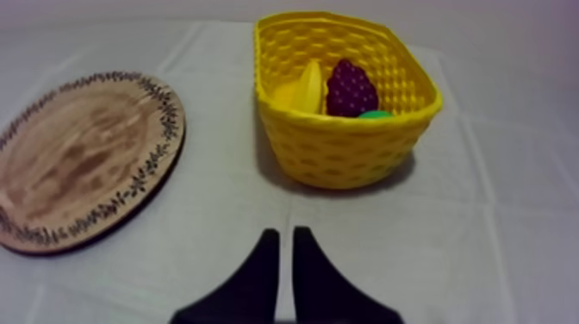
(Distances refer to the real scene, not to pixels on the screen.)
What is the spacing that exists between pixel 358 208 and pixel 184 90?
0.283m

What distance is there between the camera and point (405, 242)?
29.6cm

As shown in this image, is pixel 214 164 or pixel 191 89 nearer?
pixel 214 164

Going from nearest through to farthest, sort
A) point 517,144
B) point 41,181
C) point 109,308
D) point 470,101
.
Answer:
point 109,308
point 41,181
point 517,144
point 470,101

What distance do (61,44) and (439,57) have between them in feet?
2.472

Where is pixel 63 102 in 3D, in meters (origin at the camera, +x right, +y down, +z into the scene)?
(-0.348, -0.089, 0.399)

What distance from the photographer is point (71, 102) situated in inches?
15.79

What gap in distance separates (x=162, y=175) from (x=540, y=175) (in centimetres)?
47.1

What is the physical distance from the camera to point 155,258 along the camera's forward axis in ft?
0.874

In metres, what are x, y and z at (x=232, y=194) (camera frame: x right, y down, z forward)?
(-0.065, 0.030, 0.323)

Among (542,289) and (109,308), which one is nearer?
(109,308)

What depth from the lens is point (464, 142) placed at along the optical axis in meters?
0.404

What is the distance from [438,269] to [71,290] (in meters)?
0.332

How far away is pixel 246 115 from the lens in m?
0.405

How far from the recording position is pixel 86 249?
0.262 metres

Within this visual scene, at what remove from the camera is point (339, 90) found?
0.388 metres

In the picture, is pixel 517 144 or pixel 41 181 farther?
pixel 517 144

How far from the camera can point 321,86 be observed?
405mm

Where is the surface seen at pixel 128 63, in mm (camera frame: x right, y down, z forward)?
(-278, -164, 479)

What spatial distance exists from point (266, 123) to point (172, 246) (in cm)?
13.9

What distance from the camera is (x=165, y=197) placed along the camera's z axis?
31.2 centimetres

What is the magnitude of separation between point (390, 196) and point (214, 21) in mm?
479

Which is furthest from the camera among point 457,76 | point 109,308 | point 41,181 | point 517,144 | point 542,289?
point 457,76
